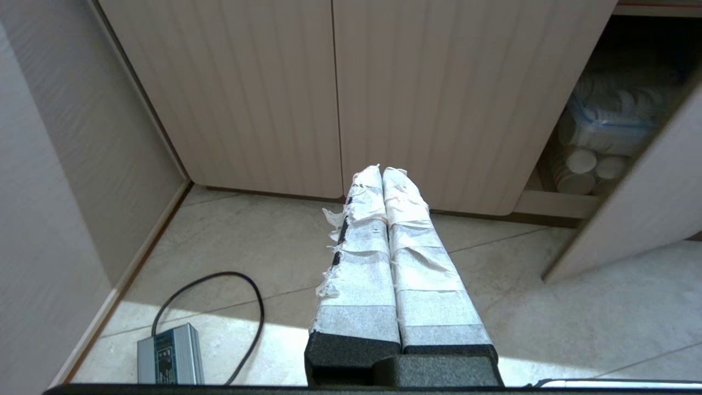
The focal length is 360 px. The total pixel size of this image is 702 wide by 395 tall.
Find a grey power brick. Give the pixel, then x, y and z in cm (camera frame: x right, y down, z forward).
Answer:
[170,362], at (-34.8, 31.2, 70.4)

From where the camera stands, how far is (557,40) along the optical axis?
0.576m

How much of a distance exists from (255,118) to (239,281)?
38.8 centimetres

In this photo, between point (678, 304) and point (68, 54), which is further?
point (678, 304)

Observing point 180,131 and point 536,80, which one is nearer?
point 536,80

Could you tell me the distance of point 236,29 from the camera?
2.139 feet

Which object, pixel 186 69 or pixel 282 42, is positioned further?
pixel 186 69

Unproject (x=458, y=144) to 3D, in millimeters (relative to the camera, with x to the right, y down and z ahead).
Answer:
(235, -127, 771)

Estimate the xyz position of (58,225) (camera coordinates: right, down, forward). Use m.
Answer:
(-0.556, 0.041, 0.690)

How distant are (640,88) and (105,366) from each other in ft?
4.392

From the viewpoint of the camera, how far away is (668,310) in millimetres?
791

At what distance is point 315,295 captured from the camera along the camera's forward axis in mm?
844

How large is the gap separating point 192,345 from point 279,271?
24.6cm

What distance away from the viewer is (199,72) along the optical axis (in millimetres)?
736

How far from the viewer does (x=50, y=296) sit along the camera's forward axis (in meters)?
0.691

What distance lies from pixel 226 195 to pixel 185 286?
30.6cm

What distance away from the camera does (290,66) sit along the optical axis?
69.2 cm

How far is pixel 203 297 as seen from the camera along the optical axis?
2.775 feet
